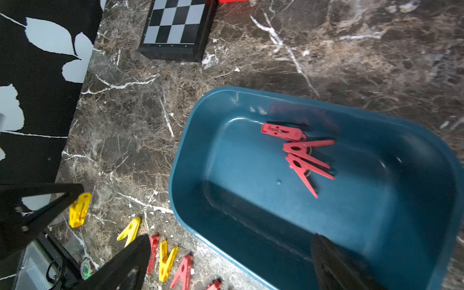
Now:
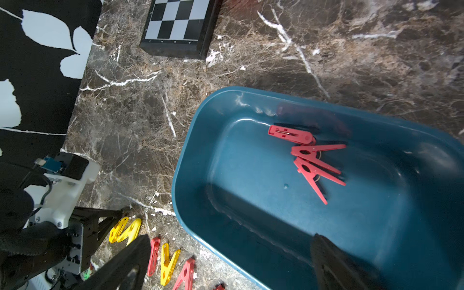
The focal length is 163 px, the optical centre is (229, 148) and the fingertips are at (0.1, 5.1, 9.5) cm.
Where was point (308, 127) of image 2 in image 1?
[299, 124]
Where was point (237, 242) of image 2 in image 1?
[232, 238]
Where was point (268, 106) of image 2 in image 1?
[261, 105]
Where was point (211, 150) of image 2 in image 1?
[206, 149]
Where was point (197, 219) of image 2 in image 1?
[194, 216]
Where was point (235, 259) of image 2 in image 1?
[232, 254]
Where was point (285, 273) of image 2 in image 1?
[278, 265]
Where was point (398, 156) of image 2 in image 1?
[383, 150]
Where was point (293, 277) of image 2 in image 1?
[286, 268]
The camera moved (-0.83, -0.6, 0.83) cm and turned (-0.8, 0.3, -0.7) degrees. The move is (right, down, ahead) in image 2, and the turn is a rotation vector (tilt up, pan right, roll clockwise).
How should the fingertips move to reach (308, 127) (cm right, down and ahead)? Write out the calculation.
In image 1: (299, 124)
Lens distortion: small
Corrected for the turn = (299, 124) rotated by (0.8, -0.3, 0.7) degrees = (298, 123)
Shift in x = 298 - 308 = -10 px
Pixels from centre = 298 - 229 = 69 px
Depth = (focal length * move right - pixels from centre * move ahead) / shift = (163 * (-0.83) - 69 * 0.83) / (-10) = (-135.29 - 57.27) / (-10) = -192.56 / (-10) = 19.3 cm
Right of the camera = (x - centre x) * depth / focal length = (308 - 229) * 19.3 / 163 = 9.4 cm
Down from the camera = (y - centre y) * depth / focal length = (127 - 148) * 19.3 / 163 = -2.5 cm
Offset = (right, down, depth) - fingertips = (9.4, -2.5, 19.3) - (0.1, 5.1, 9.5) = (9.3, -7.6, 9.8) cm
Would the fingertips close on that exact spot? no
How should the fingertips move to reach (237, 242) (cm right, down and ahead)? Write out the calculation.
In image 1: (232, 238)
Lens distortion: small
Corrected for the turn = (232, 238) rotated by (0.8, -0.3, 0.7) degrees = (230, 235)
Shift in x = 230 - 237 = -7 px, too small to triangulate
Estimated depth ≈ 19.0 cm
Right of the camera ≈ 0.9 cm
Down from the camera ≈ 10.2 cm
Offset = (right, down, depth) - fingertips = (0.9, 10.2, 19.0) - (0.1, 5.1, 9.5) = (0.8, 5.1, 9.5) cm
Would the fingertips close on that exact spot? no
